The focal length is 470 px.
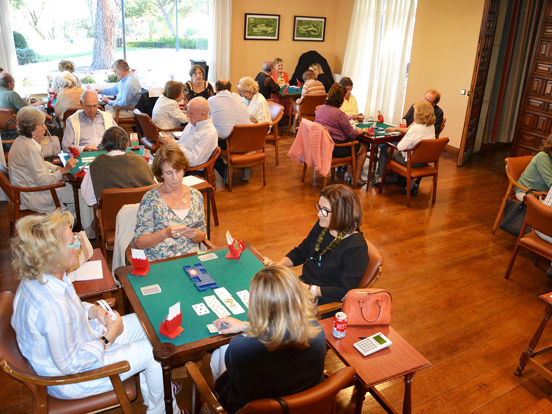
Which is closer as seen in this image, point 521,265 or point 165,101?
point 521,265

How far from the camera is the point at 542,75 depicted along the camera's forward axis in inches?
279

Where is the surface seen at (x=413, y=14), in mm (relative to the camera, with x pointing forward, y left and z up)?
(8495, -2520, 3542)

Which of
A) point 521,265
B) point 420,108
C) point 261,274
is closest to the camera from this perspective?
point 261,274

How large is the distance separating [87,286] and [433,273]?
3.04 metres

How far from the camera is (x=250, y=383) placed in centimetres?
187

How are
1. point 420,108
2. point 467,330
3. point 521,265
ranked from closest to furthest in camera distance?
point 467,330 → point 521,265 → point 420,108

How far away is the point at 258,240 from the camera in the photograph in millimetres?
4722

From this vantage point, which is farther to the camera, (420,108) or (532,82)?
(532,82)

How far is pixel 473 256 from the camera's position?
15.4 feet

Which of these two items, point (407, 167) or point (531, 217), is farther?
point (407, 167)

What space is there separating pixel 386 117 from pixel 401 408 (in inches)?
294

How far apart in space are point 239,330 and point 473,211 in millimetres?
4423

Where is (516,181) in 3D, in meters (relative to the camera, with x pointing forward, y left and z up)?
(4.81, -2.52, 0.27)

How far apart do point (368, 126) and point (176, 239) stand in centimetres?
407

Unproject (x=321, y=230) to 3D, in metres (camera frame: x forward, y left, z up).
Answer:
(2.98, -0.29, -0.15)

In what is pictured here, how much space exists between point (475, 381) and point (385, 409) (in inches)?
33.3

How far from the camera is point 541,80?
7.12 m

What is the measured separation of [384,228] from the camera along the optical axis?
521 cm

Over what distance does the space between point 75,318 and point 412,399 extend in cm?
206

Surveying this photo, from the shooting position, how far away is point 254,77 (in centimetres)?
987

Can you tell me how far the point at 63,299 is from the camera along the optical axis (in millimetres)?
2034

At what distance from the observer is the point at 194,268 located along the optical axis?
274cm
